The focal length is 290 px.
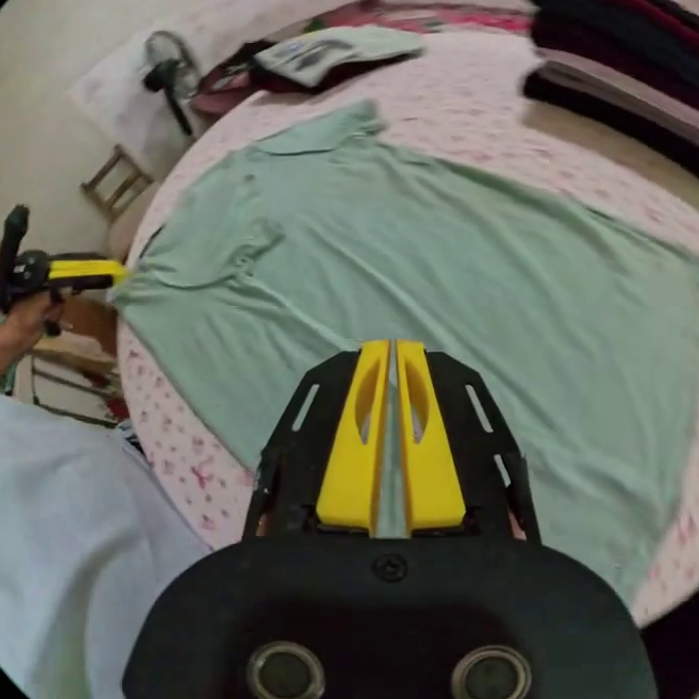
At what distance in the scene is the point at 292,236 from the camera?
1.087ft

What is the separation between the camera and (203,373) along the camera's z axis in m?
0.307

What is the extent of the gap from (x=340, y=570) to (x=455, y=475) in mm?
36

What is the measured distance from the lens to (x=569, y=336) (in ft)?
0.647

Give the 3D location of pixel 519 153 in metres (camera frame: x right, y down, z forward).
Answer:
(0.215, -0.258, 0.278)

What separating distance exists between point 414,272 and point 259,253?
0.196 metres

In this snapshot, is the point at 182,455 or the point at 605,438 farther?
the point at 182,455

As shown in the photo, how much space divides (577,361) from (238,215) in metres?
0.455

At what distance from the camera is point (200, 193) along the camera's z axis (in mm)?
453

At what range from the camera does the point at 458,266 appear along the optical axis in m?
0.252

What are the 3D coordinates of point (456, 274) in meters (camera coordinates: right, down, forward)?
(0.099, -0.070, 0.250)

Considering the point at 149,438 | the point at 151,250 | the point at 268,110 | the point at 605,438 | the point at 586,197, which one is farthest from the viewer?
the point at 268,110

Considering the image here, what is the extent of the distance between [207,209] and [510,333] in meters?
0.480

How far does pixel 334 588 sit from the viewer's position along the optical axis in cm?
4.2

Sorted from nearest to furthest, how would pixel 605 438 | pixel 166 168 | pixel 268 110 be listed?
1. pixel 605 438
2. pixel 268 110
3. pixel 166 168

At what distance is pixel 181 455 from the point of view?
11.25 inches

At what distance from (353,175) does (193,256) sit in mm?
258

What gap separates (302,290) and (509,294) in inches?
8.06

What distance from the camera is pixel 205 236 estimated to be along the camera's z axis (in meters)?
0.393

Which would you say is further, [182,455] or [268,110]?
[268,110]

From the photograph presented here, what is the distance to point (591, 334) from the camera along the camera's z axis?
0.625 feet

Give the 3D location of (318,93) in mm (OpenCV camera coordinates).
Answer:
(-90, -575, 500)

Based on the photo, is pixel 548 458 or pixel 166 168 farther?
pixel 166 168
